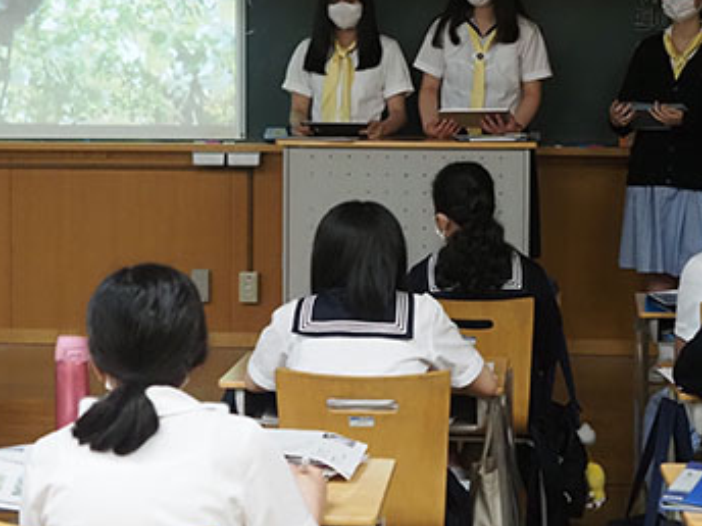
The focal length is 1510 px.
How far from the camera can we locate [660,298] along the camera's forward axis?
180 inches

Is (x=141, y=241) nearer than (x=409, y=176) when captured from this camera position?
No

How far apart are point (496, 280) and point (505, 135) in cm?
171

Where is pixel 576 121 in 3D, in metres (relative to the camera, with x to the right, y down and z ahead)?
(0.99, -0.62, 6.60)

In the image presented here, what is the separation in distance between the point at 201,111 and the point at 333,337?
377 cm

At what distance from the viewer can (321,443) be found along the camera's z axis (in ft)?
8.81

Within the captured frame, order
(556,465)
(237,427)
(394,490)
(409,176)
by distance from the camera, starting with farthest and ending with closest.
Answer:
(409,176), (556,465), (394,490), (237,427)

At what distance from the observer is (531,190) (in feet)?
18.6

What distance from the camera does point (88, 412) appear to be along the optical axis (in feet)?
6.68

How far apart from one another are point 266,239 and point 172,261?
0.45 metres

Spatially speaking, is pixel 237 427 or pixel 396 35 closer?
pixel 237 427

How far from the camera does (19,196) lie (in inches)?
271

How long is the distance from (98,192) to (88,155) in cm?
17

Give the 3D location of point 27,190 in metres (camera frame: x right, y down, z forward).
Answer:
(-1.48, -0.33, 6.88)

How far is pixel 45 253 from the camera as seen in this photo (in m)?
6.91

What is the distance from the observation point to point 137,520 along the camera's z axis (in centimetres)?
199

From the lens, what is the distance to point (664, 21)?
6507mm

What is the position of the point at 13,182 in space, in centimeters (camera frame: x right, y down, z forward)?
(-155, -37, 688)

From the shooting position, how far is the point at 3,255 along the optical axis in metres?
6.92

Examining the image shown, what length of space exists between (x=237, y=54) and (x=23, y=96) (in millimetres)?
1024

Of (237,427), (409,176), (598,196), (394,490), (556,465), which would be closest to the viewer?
(237,427)

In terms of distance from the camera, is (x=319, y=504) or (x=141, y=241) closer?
(x=319, y=504)

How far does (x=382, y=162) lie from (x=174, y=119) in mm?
1584
